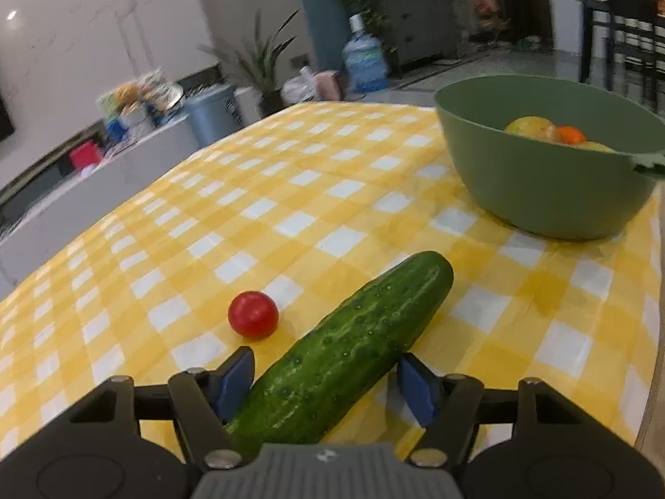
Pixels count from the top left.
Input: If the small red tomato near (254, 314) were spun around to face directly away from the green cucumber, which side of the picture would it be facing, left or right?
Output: Left.
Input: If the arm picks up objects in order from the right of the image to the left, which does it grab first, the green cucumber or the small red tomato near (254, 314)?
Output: The green cucumber.
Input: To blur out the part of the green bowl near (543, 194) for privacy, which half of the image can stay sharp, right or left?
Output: Left.
